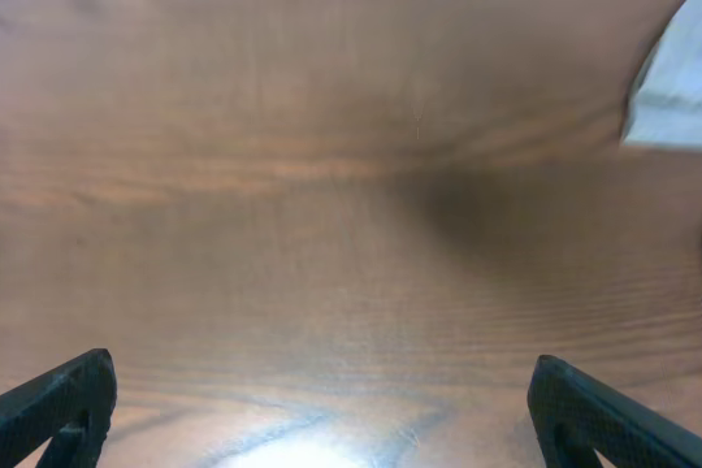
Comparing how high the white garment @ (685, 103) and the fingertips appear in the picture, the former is higher.
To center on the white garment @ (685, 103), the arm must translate right.
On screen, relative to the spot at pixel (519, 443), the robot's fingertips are higher.
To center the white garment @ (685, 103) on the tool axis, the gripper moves 25.9 centimetres to the right and 3.1 centimetres up.
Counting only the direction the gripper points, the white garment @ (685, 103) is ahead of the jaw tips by 24.1 centimetres.
